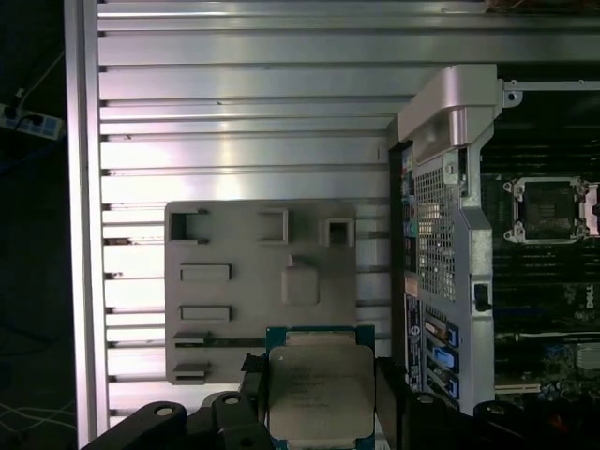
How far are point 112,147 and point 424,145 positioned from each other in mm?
340

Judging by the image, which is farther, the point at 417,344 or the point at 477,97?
the point at 417,344

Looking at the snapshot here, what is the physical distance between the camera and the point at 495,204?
416mm

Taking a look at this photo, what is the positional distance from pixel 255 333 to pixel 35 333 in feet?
3.873

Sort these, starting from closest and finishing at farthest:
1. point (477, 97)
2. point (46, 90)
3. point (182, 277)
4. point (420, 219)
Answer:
point (477, 97) → point (420, 219) → point (182, 277) → point (46, 90)

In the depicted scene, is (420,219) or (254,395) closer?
(254,395)

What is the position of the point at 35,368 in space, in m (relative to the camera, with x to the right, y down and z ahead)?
(-0.892, 0.470, 1.235)

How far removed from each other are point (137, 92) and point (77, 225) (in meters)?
0.168

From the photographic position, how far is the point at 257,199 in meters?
0.427

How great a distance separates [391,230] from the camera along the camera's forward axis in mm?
416

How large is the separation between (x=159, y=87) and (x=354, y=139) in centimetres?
23.3

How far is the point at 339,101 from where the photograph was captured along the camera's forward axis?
0.430 metres

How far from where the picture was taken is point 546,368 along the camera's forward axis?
418mm

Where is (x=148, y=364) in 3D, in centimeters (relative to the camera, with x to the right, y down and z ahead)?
(-17.6, 15.6, 42.7)

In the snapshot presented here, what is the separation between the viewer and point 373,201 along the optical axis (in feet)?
1.419

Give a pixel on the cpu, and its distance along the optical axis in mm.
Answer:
(319,389), 144 mm

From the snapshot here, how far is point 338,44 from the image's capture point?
1.406 ft

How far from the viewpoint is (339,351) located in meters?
0.146
